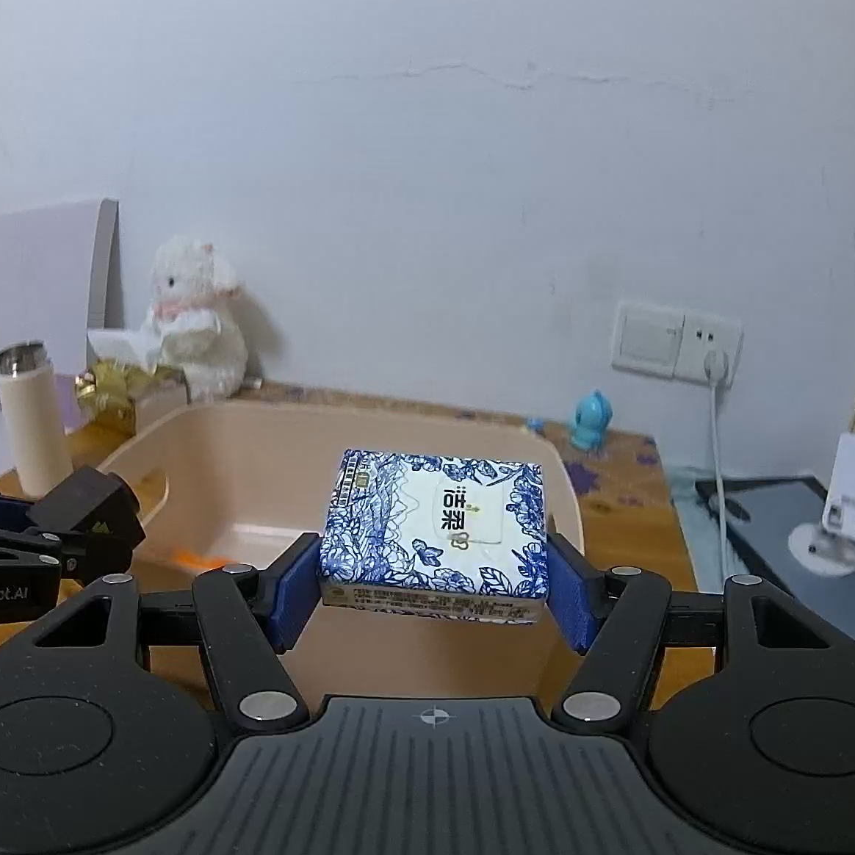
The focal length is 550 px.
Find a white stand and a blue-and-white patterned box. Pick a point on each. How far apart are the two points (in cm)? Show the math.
White stand: at (818, 552), depth ≈ 50.8 cm
Blue-and-white patterned box: at (427, 535), depth ≈ 13.4 cm
Difference across the image ≈ 46.0 cm
Depth difference = 50.8 - 13.4 = 37.4 cm
Total distance = √(difference across the image² + depth difference²) = √(46.0² + 37.4²) = 59.3 cm
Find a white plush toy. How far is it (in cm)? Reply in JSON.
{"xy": [189, 319], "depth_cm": 66.0}
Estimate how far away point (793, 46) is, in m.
0.47
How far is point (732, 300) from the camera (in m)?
0.63
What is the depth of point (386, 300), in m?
0.72
